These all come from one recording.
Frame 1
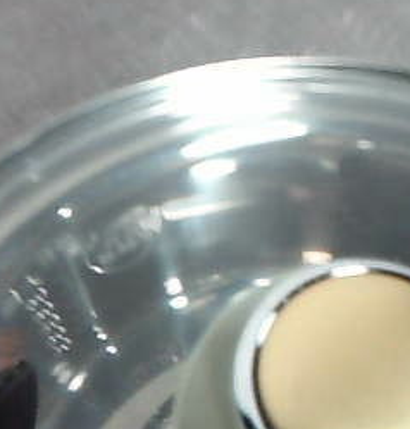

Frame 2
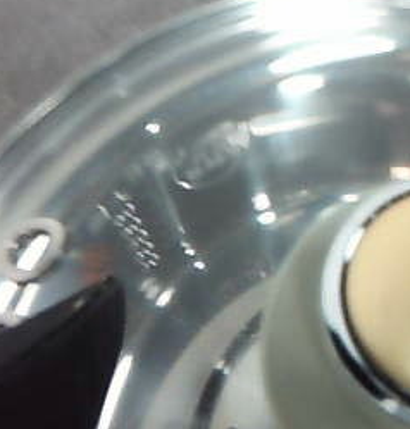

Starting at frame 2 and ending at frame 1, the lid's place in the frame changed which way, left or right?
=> left
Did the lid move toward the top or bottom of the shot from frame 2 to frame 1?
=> bottom
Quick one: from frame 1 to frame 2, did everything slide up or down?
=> up
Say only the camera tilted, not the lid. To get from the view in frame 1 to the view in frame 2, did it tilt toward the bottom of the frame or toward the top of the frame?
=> toward the bottom of the frame
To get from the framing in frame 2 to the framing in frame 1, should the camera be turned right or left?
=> right
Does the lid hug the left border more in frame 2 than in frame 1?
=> no
